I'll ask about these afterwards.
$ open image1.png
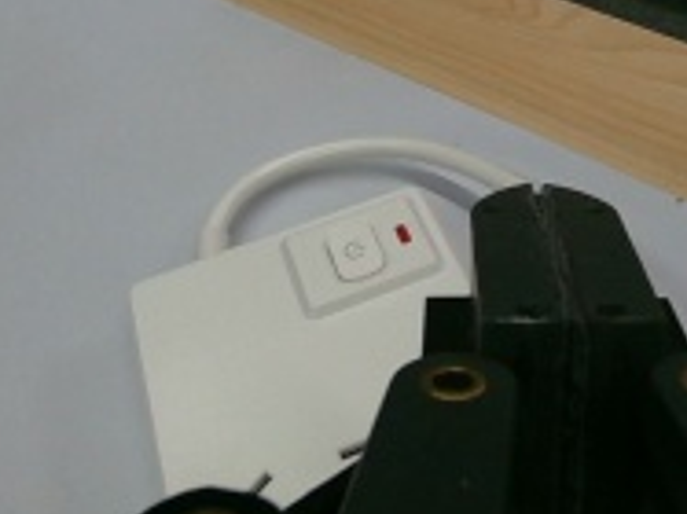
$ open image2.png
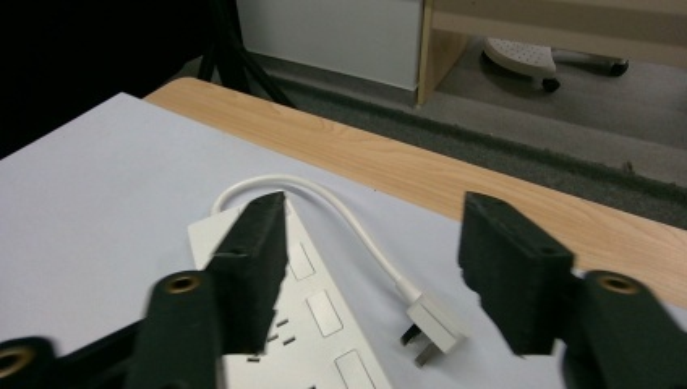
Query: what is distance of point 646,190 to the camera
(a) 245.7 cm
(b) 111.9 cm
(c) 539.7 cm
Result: (b)
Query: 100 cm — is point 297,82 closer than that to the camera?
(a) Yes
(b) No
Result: (b)
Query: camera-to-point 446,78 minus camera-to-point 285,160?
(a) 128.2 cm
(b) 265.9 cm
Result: (a)
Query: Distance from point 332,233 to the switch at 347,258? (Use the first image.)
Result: 1.0 cm
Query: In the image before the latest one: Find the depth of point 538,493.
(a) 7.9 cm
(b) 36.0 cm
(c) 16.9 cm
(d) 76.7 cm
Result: (a)
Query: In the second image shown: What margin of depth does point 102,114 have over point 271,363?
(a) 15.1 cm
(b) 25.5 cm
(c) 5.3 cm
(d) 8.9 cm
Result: (b)
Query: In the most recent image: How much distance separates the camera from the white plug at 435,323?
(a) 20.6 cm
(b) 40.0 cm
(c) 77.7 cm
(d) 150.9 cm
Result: (a)
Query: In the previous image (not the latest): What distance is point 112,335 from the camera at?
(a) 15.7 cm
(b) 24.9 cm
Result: (b)
